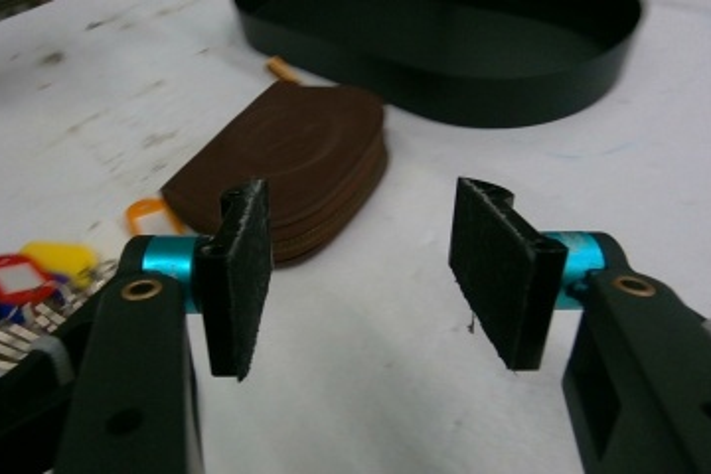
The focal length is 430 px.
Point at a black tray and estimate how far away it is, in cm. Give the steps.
Position in the image: (480, 64)
Edges: (293, 64), (621, 64)
Size in pixels = 621 - 293 = 328 px
Real size ≈ 19.2 cm
Depth = focal length * real size / size in pixels = 430 * 19.2 / 328 = 25.2 cm
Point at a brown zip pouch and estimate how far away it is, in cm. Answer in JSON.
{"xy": [303, 139], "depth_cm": 20.3}
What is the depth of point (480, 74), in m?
0.261
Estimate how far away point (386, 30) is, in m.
0.318
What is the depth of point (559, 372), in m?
0.142
